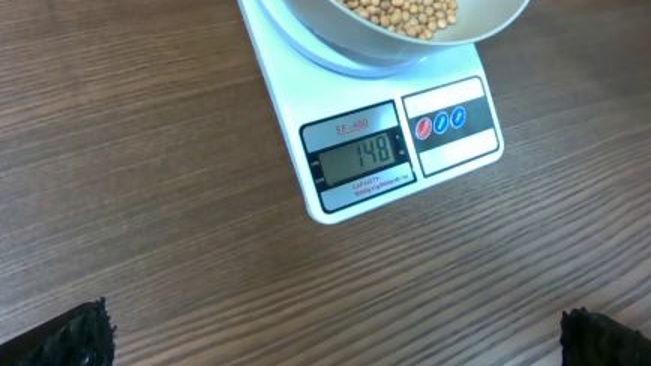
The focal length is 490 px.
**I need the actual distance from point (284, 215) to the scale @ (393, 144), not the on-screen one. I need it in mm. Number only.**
82

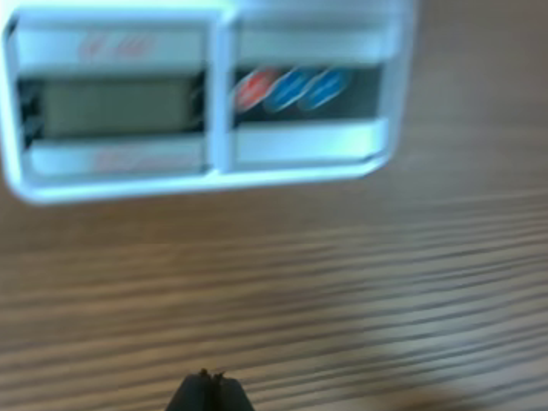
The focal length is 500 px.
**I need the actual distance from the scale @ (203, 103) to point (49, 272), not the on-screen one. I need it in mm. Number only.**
90

